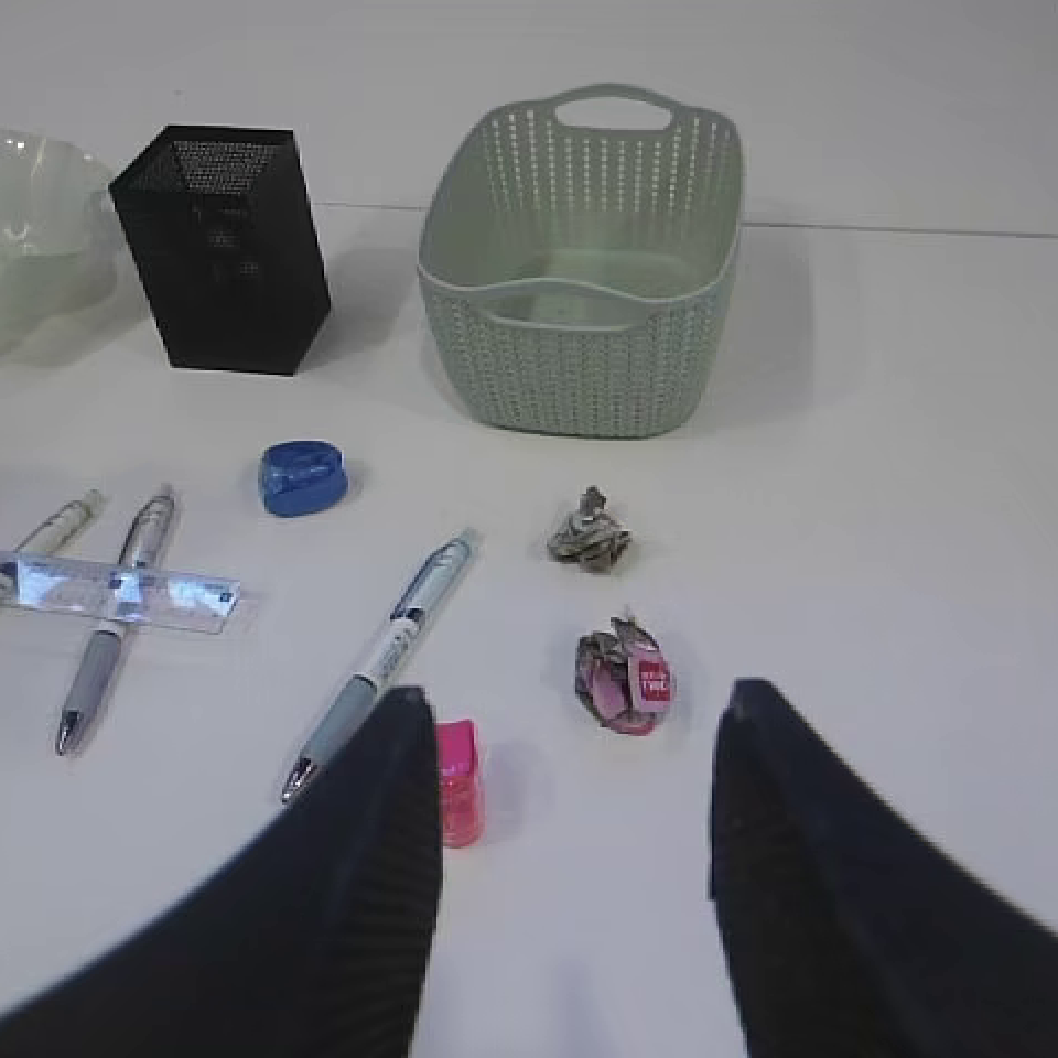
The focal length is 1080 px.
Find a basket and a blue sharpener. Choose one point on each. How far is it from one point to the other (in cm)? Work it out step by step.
Basket: at (578, 254), depth ≈ 68.0 cm
Blue sharpener: at (303, 479), depth ≈ 50.7 cm
Gap in the image plane ≈ 19.2 cm
Depth gap = 68.0 - 50.7 = 17.3 cm
Total distance = √(gap in the image plane² + depth gap²) = √(19.2² + 17.3²) = 25.8 cm
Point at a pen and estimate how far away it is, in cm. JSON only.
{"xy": [391, 655], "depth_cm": 44.3}
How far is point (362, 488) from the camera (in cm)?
53.1
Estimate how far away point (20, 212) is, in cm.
70.9
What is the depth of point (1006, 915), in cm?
7.5
